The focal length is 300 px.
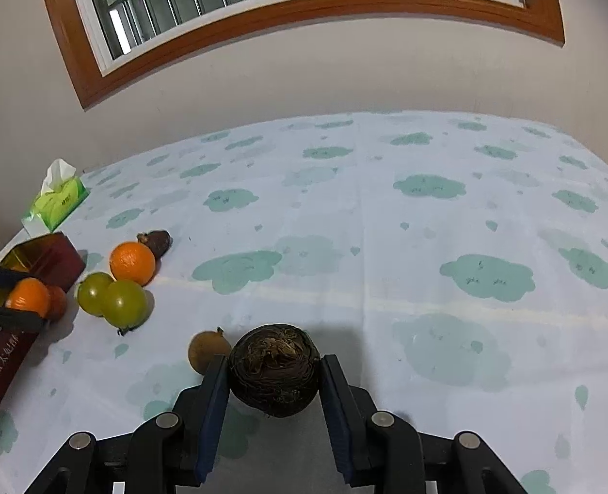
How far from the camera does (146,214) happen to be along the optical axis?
338 millimetres

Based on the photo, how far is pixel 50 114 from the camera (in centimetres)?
82.8

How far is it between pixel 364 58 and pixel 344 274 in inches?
25.88

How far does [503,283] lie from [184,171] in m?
0.438

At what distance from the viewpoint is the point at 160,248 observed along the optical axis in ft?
0.812

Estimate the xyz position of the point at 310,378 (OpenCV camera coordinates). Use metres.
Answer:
(0.003, 0.050, 0.107)

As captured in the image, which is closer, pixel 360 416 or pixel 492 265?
pixel 360 416

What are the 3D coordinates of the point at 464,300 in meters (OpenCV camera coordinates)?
(0.097, 0.029, 0.160)

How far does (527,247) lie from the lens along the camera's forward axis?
0.184 m

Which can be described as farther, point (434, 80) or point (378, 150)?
point (434, 80)

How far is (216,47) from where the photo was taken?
2.159 feet

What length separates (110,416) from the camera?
129 mm

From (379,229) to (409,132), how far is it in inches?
10.08

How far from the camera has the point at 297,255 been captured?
8.60 inches

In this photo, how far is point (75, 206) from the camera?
0.474 metres

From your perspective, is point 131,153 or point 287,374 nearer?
point 287,374

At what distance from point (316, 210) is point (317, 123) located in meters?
0.300
